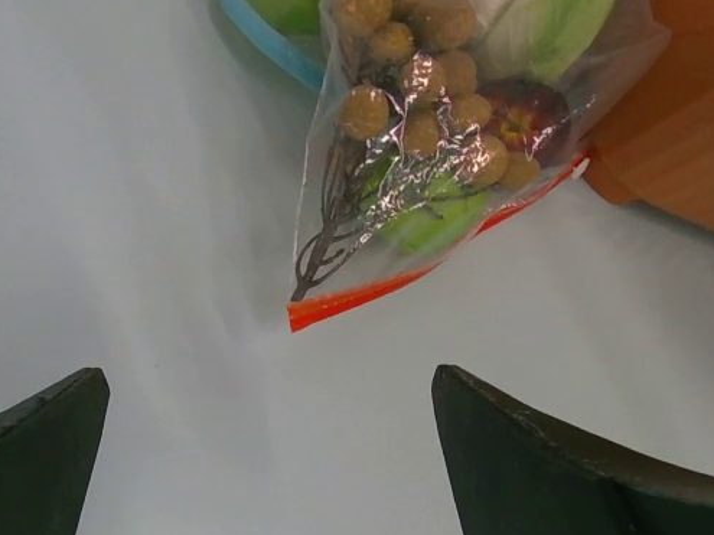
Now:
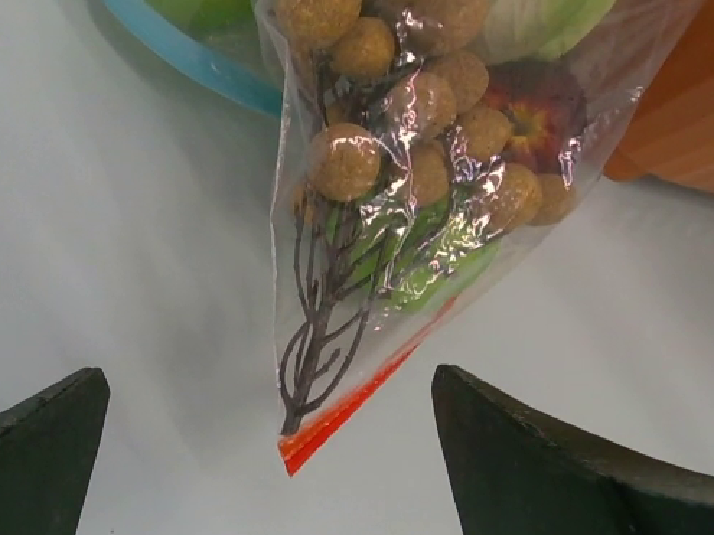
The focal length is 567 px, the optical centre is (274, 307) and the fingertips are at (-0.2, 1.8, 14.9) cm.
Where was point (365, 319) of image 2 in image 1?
[365, 229]
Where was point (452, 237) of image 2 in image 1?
[437, 178]
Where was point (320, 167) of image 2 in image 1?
[344, 111]
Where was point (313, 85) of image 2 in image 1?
[354, 65]
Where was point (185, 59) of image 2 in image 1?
[270, 46]
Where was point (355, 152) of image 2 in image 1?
[370, 100]
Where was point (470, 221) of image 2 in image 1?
[453, 171]
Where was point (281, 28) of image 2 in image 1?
[334, 18]
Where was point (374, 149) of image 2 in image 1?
[384, 100]
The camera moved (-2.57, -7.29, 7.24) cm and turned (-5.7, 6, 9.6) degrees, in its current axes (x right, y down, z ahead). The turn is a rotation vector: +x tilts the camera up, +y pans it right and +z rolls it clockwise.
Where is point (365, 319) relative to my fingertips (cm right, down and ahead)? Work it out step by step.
Match in image 1: (365, 229)
Lens distortion: small
Corrected for the turn = (365, 229) rotated by (5.7, -6, -9.6) degrees = (287, 162)
Parallax in y = 162 - 319 = -157 px
Pixels from centre = 162 - 307 = -145 px
Depth = (focal length * move down - pixels from centre * move ahead) / parallax = (567 * (-7.29) - (-145) * 7.24) / (-157) = (-4133.43 - (-1049.8)) / (-157) = -3083.63 / (-157) = 19.6 cm
Right of the camera = (x - centre x) * depth / focal length = (365 - 274) * 19.6 / 567 = 3.1 cm
Down from the camera = (y - centre y) * depth / focal length = (319 - 307) * 19.6 / 567 = 0.4 cm
From the fingertips = (right, down, depth) - fingertips = (3.1, 0.4, 19.6) - (-0.2, 1.8, 14.9) = (3.3, -1.4, 4.7) cm
Between the fingers? no
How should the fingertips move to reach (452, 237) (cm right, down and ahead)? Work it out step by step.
Match in image 1: (437, 178)
Lens distortion: small
Corrected for the turn = (437, 178) rotated by (5.7, -6, -9.6) degrees = (350, 100)
Parallax in y = 100 - 237 = -137 px
Pixels from centre = 100 - 307 = -207 px
Depth = (focal length * move down - pixels from centre * move ahead) / parallax = (567 * (-7.29) - (-207) * 7.24) / (-137) = (-4133.43 - (-1498.68)) / (-137) = -2634.75 / (-137) = 19.2 cm
Right of the camera = (x - centre x) * depth / focal length = (452 - 274) * 19.2 / 567 = 6.0 cm
Down from the camera = (y - centre y) * depth / focal length = (237 - 307) * 19.2 / 567 = -2.4 cm
From the fingertips = (right, down, depth) - fingertips = (6.0, -2.4, 19.2) - (-0.2, 1.8, 14.9) = (6.2, -4.2, 4.3) cm
Between the fingers? no
